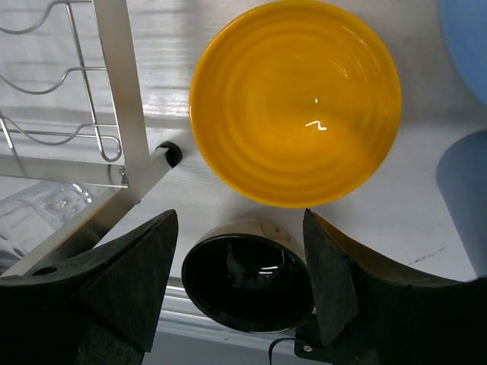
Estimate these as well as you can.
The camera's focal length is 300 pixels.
the blue plate seen at (x=462, y=17) z-depth: 17.0 centimetres.
sideways alignment to the yellow-orange bowl seen at (x=294, y=94): Right: 3.7 centimetres.
required lateral move for the blue plate seen at (x=462, y=17): Right.
